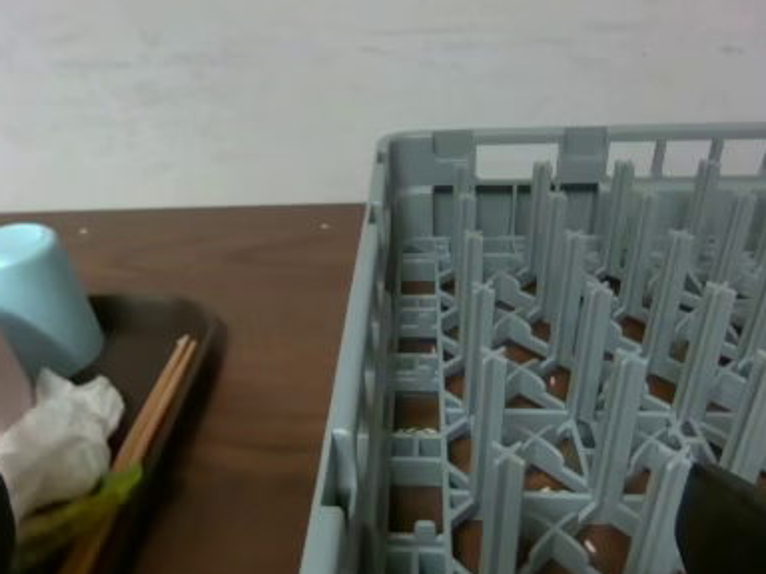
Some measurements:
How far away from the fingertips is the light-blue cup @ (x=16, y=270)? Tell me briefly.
About 33.3 cm from the light-blue cup @ (x=16, y=270).
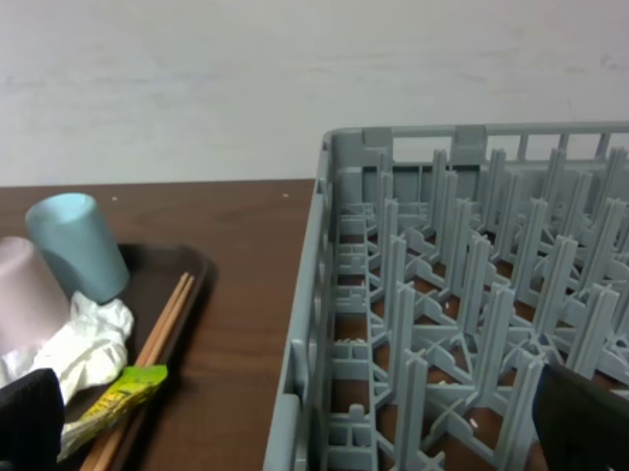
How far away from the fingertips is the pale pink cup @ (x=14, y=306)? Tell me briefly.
About 29.2 cm from the pale pink cup @ (x=14, y=306).
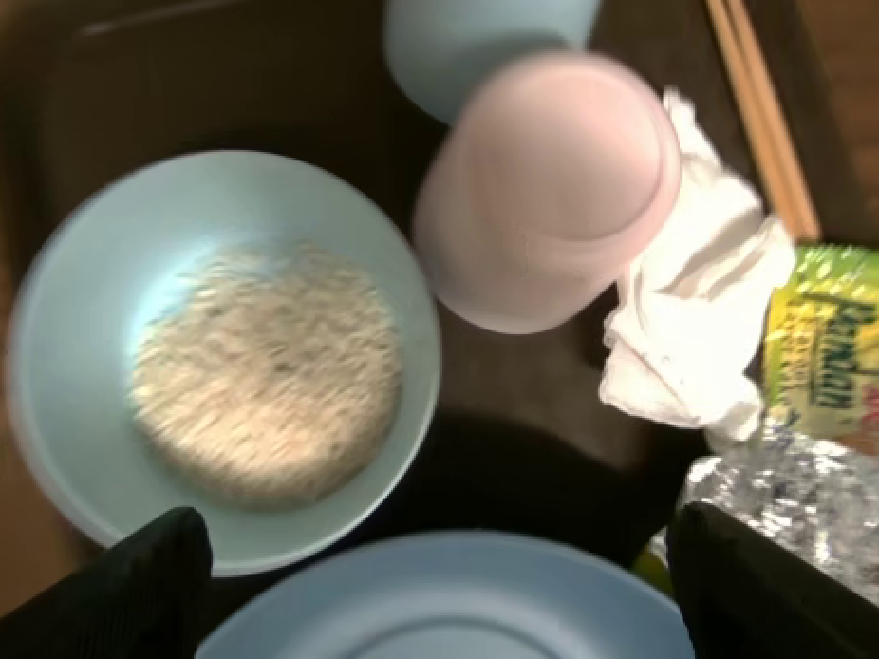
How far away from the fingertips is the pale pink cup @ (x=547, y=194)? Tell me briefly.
About 8.6 cm from the pale pink cup @ (x=547, y=194).
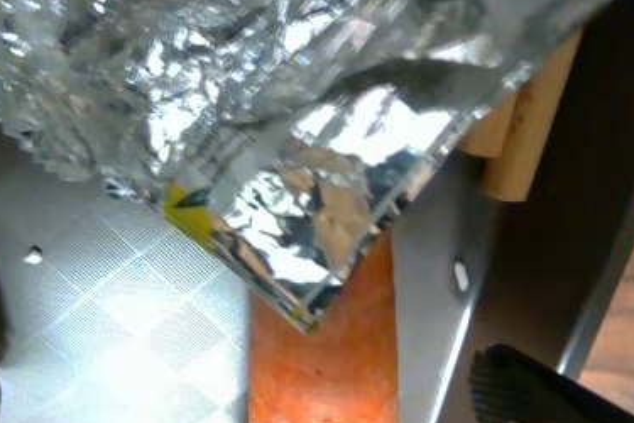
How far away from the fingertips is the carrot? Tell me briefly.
About 2.0 cm from the carrot.
